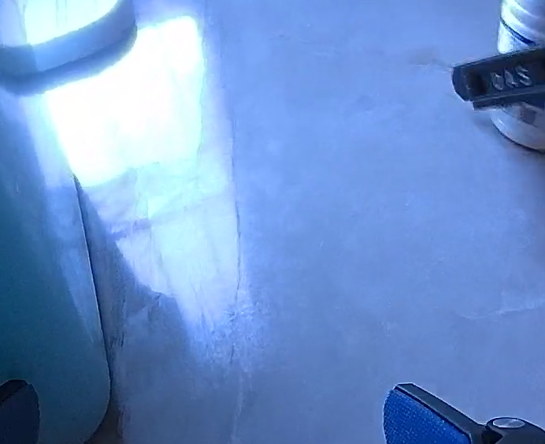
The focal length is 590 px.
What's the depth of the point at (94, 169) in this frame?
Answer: About 0.294 m.
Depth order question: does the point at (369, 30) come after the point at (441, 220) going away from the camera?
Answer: Yes.
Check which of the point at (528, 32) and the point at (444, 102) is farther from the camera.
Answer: The point at (444, 102).
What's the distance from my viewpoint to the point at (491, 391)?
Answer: About 0.196 m.
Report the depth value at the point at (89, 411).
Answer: About 0.183 m.
